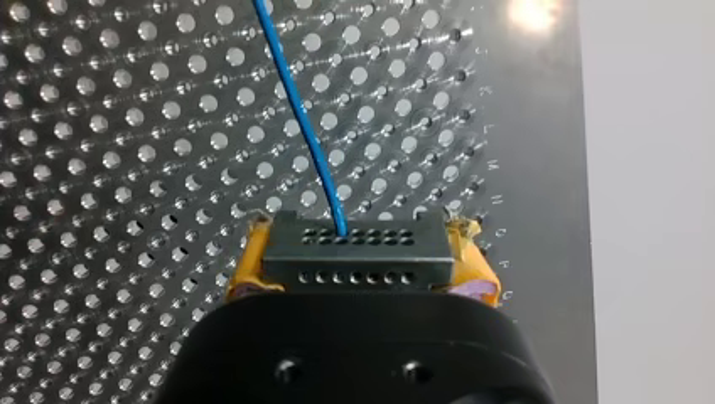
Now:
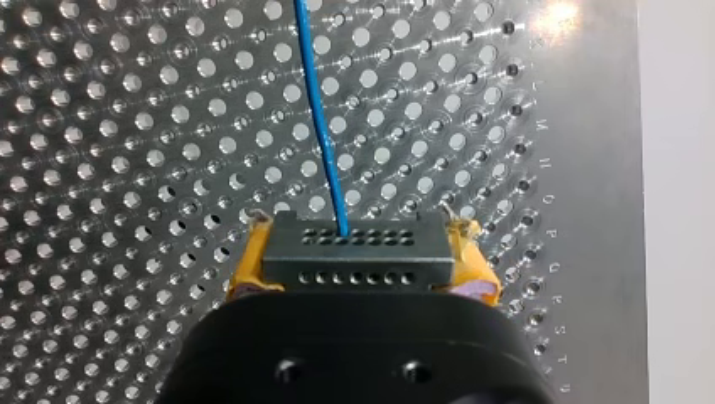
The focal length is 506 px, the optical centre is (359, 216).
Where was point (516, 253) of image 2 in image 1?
hidden
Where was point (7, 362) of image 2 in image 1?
out of view
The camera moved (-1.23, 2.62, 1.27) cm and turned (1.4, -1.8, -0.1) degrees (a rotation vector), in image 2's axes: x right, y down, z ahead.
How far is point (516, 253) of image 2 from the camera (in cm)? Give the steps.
Same point in image 1: hidden, so can't triangulate
Estimated depth ≈ 30.8 cm
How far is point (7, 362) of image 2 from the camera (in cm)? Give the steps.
Same point in image 1: out of view, so can't triangulate
Estimated depth ≈ 31.8 cm
